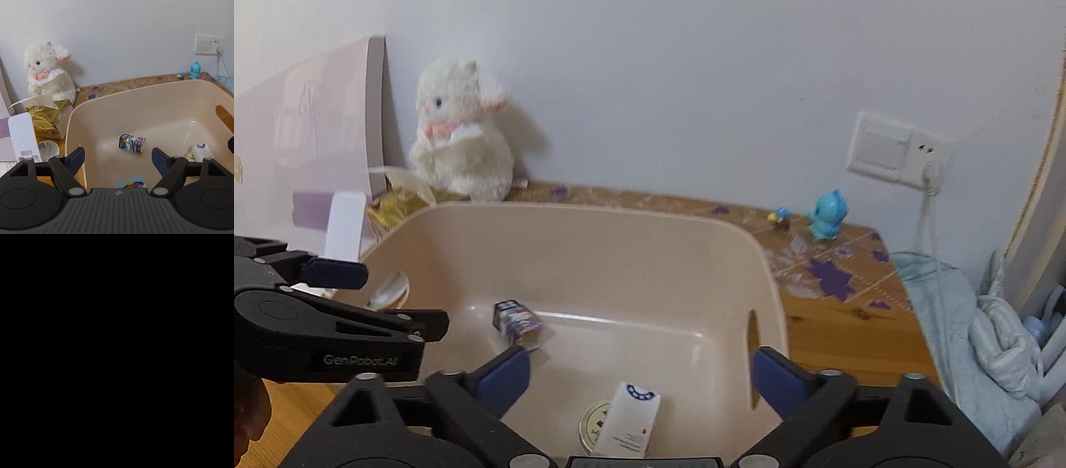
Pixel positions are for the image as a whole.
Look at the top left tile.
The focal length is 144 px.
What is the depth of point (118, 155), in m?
0.29
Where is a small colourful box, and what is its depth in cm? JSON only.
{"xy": [132, 143], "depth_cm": 28.1}
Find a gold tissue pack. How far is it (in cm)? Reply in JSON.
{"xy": [47, 120], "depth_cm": 31.4}
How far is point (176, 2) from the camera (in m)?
0.36
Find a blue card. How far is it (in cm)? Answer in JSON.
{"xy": [132, 183], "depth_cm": 22.1}
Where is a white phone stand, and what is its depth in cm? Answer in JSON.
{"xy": [22, 136], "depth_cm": 23.9}
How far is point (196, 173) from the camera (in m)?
0.09
